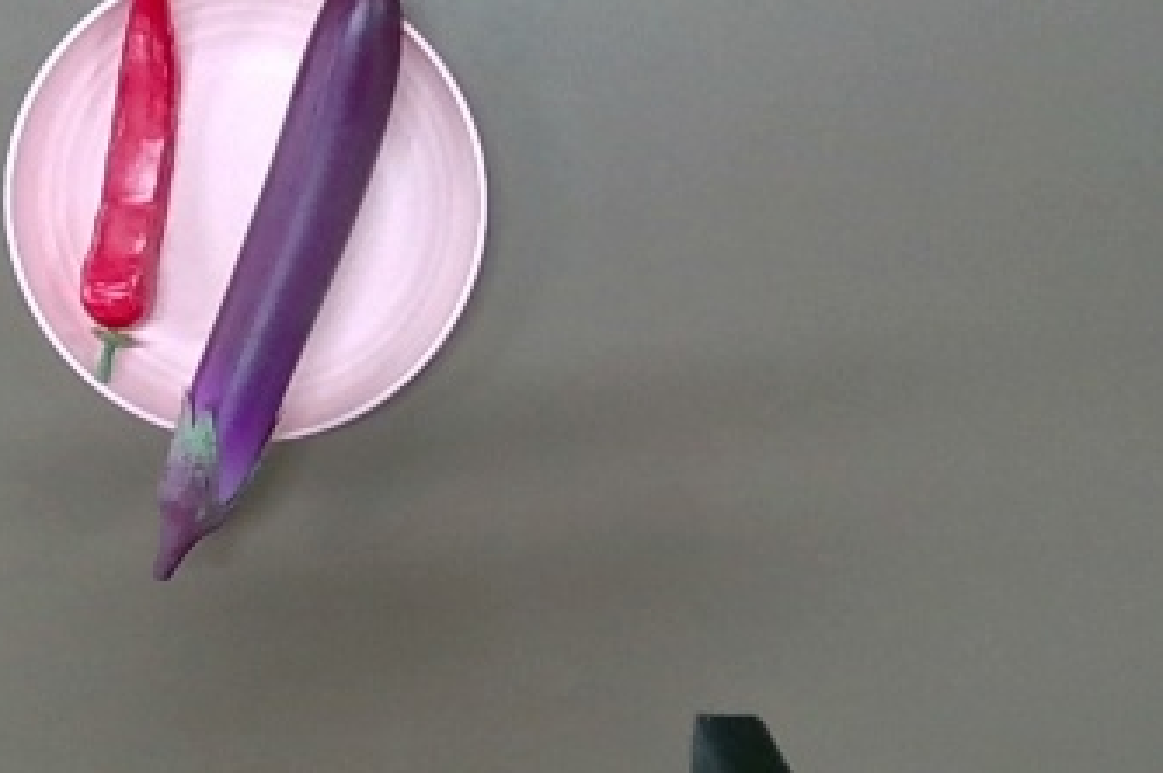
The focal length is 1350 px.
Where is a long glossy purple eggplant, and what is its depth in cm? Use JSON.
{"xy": [353, 53], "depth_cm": 52.6}
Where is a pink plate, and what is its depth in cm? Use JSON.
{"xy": [245, 12], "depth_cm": 55.9}
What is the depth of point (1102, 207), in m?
0.564
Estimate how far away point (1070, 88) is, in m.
0.560
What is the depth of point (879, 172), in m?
0.566
